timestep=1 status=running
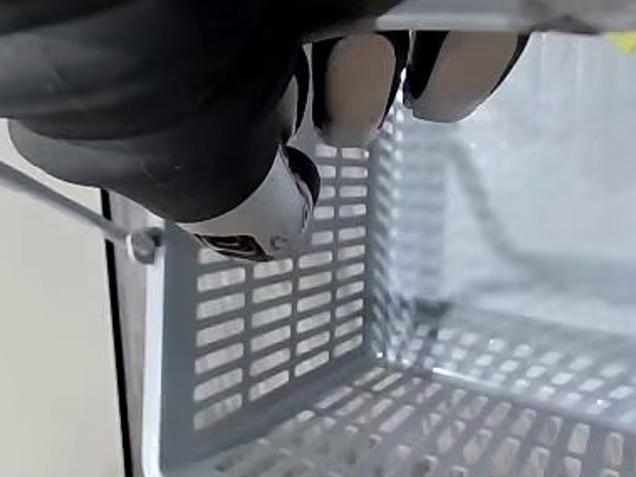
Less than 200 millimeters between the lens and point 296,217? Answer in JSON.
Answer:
{"result": true}
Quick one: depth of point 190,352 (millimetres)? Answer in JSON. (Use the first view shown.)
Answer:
{"result_mm": 272}
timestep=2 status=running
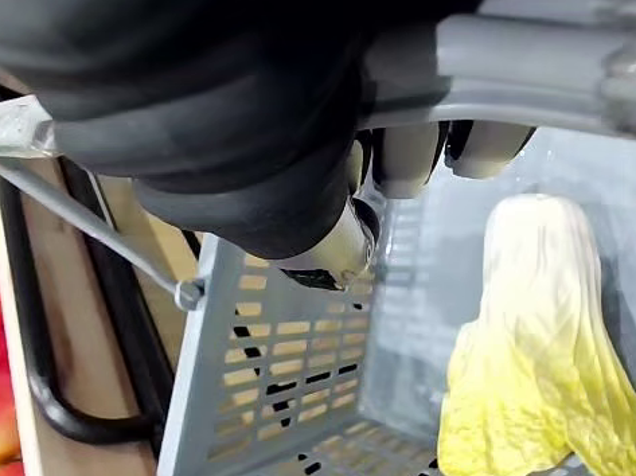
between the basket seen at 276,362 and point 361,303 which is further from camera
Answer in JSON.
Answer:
{"result": "point 361,303"}
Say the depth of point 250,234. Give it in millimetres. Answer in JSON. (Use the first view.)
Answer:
{"result_mm": 98}
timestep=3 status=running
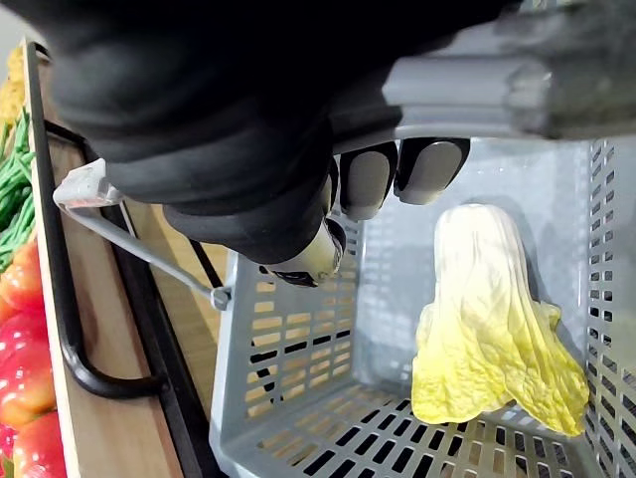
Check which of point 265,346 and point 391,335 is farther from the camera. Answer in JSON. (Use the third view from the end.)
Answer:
{"result": "point 391,335"}
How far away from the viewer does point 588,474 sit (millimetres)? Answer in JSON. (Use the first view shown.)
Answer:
{"result_mm": 270}
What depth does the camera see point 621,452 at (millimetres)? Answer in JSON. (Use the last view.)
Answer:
{"result_mm": 169}
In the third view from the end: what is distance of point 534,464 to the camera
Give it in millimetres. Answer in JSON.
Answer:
{"result_mm": 276}
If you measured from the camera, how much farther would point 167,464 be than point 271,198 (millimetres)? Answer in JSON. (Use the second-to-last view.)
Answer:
{"result_mm": 171}
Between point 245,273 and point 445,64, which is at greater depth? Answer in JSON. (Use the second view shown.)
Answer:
{"result": "point 245,273"}
